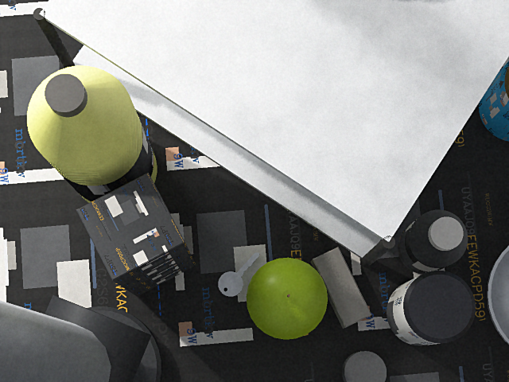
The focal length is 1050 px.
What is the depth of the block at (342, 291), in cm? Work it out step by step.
Real size ≈ 7.3 cm
Edges: (324, 254), (356, 320)
Size in pixels = sqrt((356 - 324)^2 + (320 - 254)^2) = 73 px
Depth = focal length * real size / size in pixels = 1050 * 7.3 / 73 = 105.0 cm
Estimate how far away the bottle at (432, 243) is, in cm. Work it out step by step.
Real size ≈ 5.2 cm
Edges: (420, 217), (444, 267)
Size in pixels = sqrt((444 - 420)^2 + (267 - 217)^2) = 55 px
Depth = focal length * real size / size in pixels = 1050 * 5.2 / 55 = 99.3 cm
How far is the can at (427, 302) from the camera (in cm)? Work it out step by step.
Real size ≈ 6.5 cm
Edges: (415, 277), (447, 342)
Size in pixels = sqrt((447 - 415)^2 + (342 - 277)^2) = 72 px
Depth = focal length * real size / size in pixels = 1050 * 6.5 / 72 = 94.8 cm
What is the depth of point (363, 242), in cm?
107.4
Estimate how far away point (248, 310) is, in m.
1.029
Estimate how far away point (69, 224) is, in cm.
108.3
